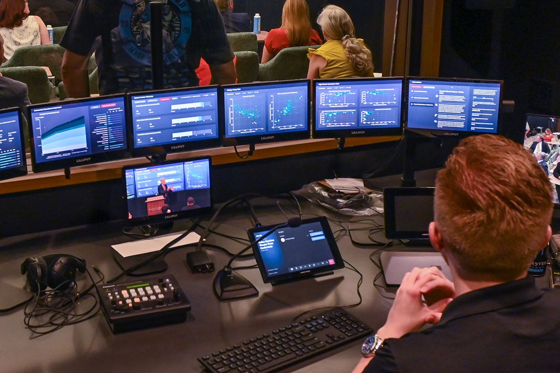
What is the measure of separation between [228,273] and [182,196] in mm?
401

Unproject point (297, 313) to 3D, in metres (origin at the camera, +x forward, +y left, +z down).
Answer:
(2.32, -0.05, 0.39)

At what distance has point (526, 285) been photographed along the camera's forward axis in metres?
1.46

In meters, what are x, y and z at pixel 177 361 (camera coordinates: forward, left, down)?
(2.02, 0.28, 0.47)

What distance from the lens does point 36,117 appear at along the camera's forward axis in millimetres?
2532

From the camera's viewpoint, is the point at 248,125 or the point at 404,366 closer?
the point at 404,366

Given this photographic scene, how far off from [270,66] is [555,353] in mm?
3583

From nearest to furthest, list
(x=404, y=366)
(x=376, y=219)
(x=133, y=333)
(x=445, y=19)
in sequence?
(x=404, y=366) → (x=133, y=333) → (x=376, y=219) → (x=445, y=19)

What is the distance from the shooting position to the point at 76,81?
11.2 feet

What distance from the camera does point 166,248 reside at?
263 cm

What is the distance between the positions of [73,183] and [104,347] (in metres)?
0.97

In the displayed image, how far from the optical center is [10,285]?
240 cm

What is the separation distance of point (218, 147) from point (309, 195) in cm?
45

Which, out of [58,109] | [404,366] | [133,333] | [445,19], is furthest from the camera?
[445,19]

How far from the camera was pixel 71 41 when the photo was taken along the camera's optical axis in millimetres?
3379

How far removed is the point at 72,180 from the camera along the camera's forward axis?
9.43ft

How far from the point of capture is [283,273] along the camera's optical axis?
98.2 inches

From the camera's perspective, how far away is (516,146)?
159 cm

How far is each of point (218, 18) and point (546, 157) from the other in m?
1.57

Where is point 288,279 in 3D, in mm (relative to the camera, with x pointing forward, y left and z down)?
(2518, -24, 309)

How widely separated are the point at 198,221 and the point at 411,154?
3.26ft

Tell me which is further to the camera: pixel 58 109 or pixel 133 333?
pixel 58 109

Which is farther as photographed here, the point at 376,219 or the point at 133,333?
the point at 376,219
